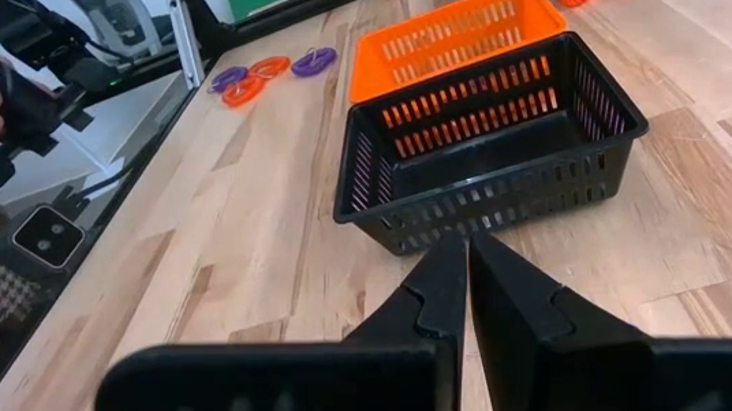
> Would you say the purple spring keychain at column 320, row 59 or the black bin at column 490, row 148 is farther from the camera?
The purple spring keychain.
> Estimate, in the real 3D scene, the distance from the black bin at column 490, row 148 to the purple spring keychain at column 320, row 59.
30.9 cm.
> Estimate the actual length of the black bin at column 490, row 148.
15.4 cm.
